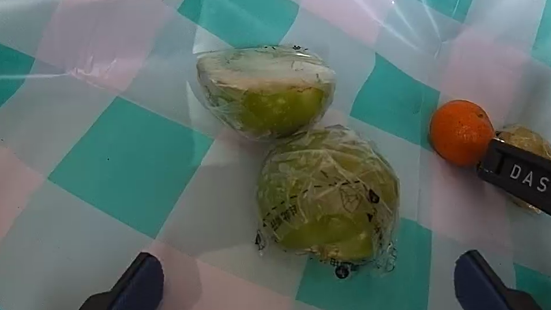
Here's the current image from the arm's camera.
A guess about which side of the orange at (460, 124) the yellow-green fruit at (268, 90) is on turned out correct. Which side was guessed, left or right? Left.
When the orange at (460, 124) is pulled away from the yellow-green fruit at (268, 90), which side of the orange at (460, 124) goes last, left or right? Left.
